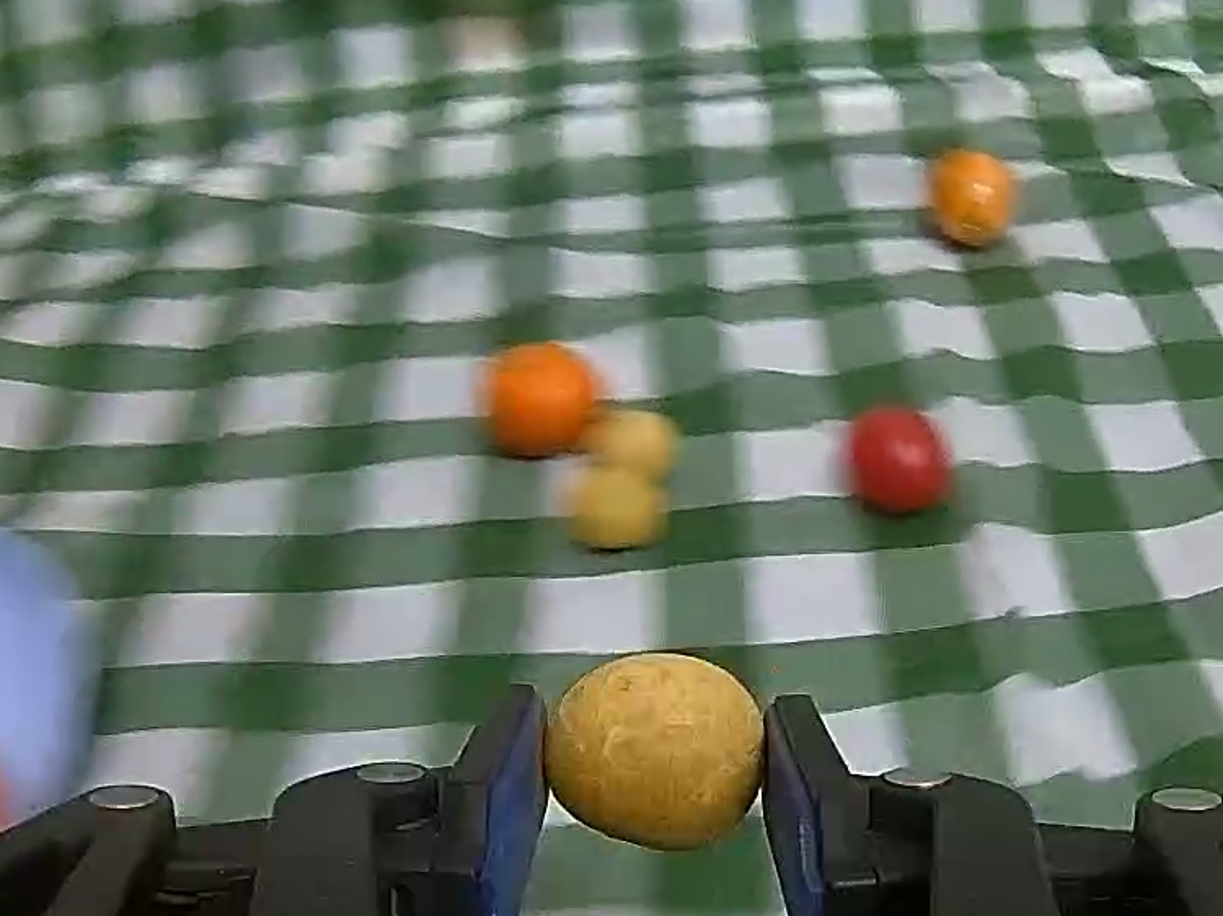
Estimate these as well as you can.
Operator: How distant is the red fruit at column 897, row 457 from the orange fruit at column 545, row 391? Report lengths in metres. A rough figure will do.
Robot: About 0.11 m
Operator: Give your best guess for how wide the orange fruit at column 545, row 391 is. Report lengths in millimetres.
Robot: About 39 mm
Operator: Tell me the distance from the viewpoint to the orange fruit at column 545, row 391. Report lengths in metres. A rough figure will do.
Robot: About 0.39 m
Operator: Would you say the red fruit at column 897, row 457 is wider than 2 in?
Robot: No
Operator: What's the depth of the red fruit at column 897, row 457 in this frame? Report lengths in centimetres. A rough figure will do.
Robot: About 35 cm
